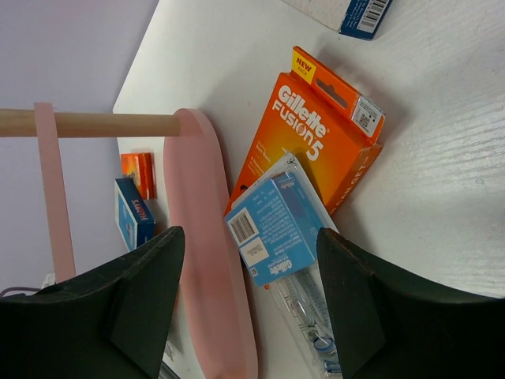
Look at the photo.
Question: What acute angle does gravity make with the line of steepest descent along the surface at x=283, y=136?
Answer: 86°

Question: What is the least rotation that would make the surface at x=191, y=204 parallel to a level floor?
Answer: 0°

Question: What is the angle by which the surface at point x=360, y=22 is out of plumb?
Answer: 2°

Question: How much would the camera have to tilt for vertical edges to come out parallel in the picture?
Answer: 34°

